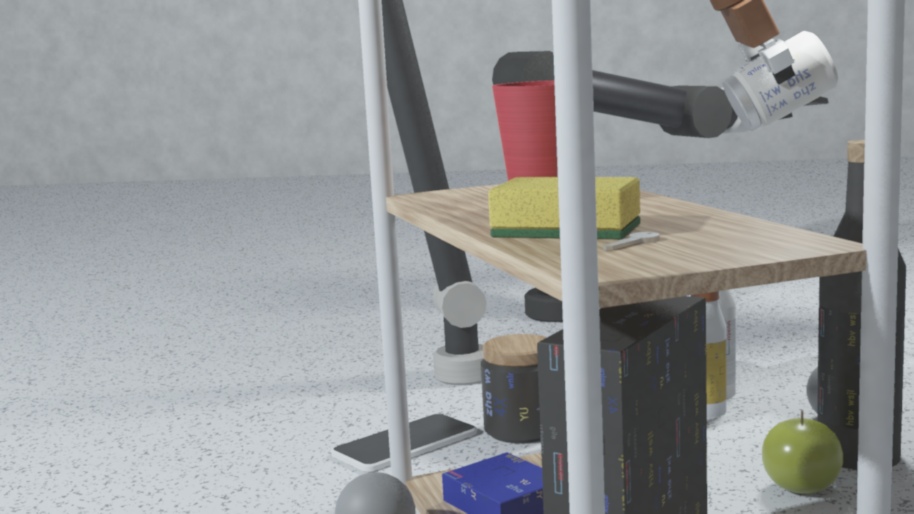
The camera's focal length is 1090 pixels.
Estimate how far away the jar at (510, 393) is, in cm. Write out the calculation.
Actual size ≈ 11.3 cm
Edge pixels: (508, 442), (514, 334)
Apparent size = √((514 − 508)² + (442 − 334)²) = 108 px
Depth = focal length × actual size / apparent size = 1090 × 11.3 / 108 = 114.0 cm
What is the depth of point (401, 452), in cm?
100.3
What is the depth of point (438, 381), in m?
1.336
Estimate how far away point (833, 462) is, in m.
0.941
